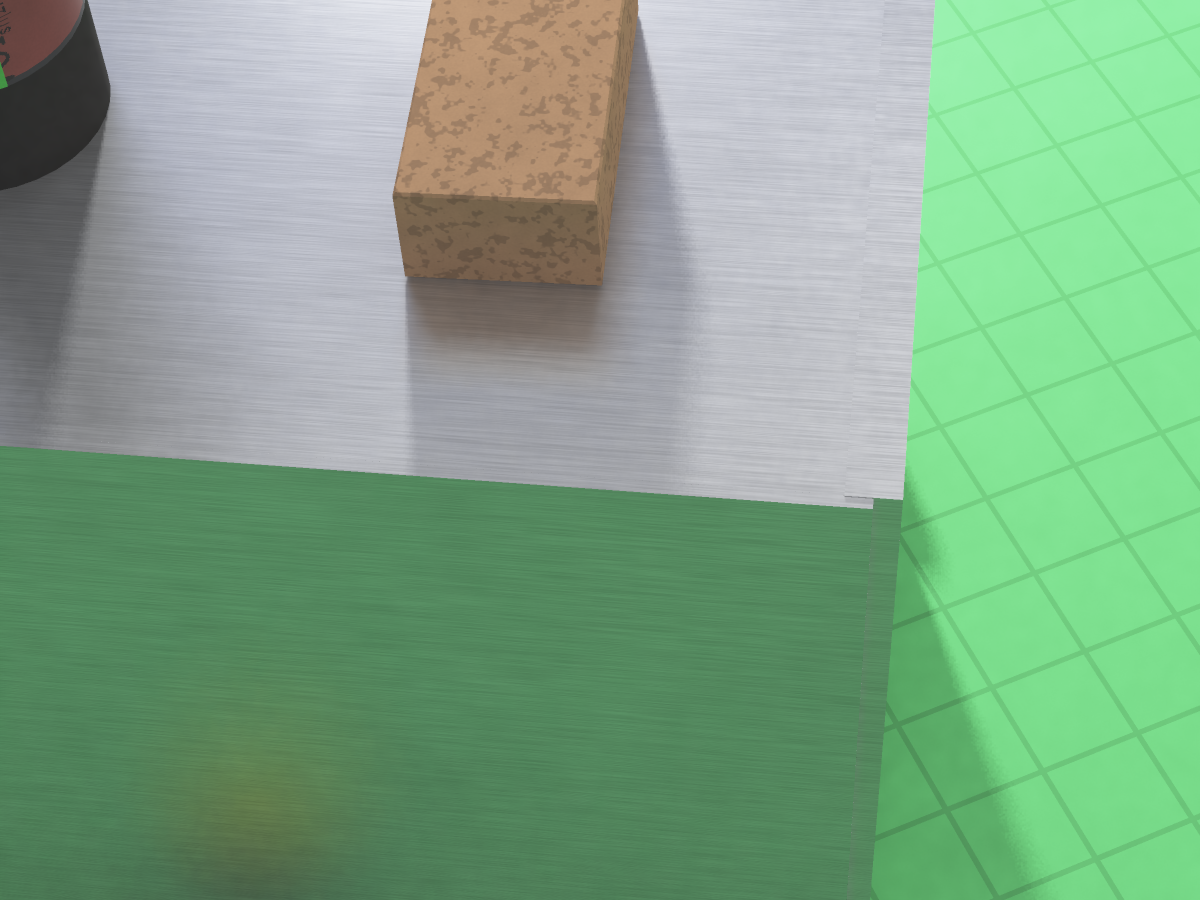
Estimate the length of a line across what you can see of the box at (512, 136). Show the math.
True size ≈ 6.4 cm
Endpoints: (407, 123), (619, 151)
Apparent size = √((619 − 407)² + (151 − 123)²) = 214 px
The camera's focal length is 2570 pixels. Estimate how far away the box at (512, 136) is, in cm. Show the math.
Depth = focal length × true size ÷ apparent size = 2570 × 6.4 ÷ 214 = 76.9 cm
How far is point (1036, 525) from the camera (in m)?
1.113
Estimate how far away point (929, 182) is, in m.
1.239
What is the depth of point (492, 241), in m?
0.743
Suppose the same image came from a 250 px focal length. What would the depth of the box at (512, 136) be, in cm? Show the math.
Depth = focal length × true size ÷ apparent size = 250 × 6.4 ÷ 214 = 7.5 cm
